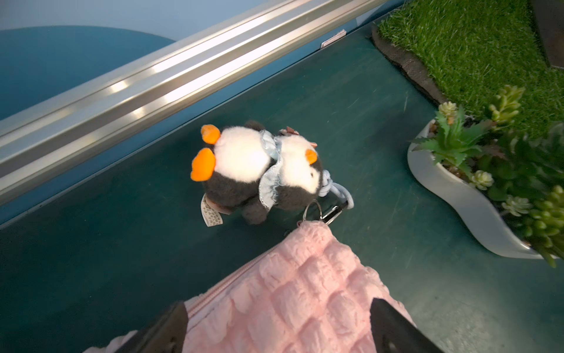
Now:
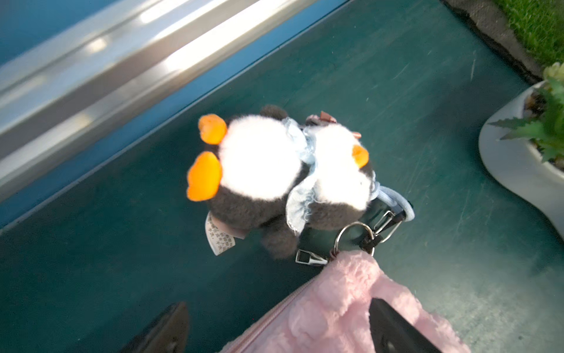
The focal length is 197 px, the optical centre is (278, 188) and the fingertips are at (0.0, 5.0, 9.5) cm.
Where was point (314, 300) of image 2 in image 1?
[280, 254]
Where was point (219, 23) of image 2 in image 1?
[218, 66]
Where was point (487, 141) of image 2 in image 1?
[410, 153]
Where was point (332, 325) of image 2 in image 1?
[293, 272]
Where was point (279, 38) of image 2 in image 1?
[265, 74]
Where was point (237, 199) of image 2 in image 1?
[225, 180]
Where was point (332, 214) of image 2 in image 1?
[291, 194]
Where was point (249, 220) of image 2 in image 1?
[233, 197]
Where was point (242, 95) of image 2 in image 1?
[232, 114]
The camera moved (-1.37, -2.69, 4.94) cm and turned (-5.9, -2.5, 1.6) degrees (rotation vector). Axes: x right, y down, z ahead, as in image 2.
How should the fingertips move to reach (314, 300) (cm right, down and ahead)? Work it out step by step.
Same point in image 1: (280, 254)
Lens distortion: small
Corrected for the turn = (280, 254) rotated by (5.9, 2.5, -1.6) degrees = (290, 232)
Shift in y = 232 - 300 = -68 px
Pixels from centre = 232 - 188 = 44 px
Depth = (focal length * move down - pixels from centre * move ahead) / shift = (197 * (-2.69) - 44 * 4.94) / (-68) = (-529.93 - 217.36) / (-68) = -747.29 / (-68) = 11.0 cm
Right of the camera ≈ 2.0 cm
Down from the camera ≈ 5.8 cm
From the fingertips = (right, down, depth) - fingertips = (2.0, 5.8, 11.0) - (0.0, 5.0, 9.5) = (2.0, 0.8, 1.5) cm
Would the fingertips close on that exact spot? maybe
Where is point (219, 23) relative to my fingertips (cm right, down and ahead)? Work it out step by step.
Same point in image 1: (218, 66)
Lens distortion: small, but non-square pixels can throw off triangulation
Depth by eye ≈ 13.4 cm
Right of the camera ≈ -4.0 cm
Down from the camera ≈ -10.5 cm
From the fingertips = (right, down, depth) - fingertips = (-4.0, -10.5, 13.4) - (0.0, 5.0, 9.5) = (-4.0, -15.5, 3.9) cm
Would the fingertips close on that exact spot? no
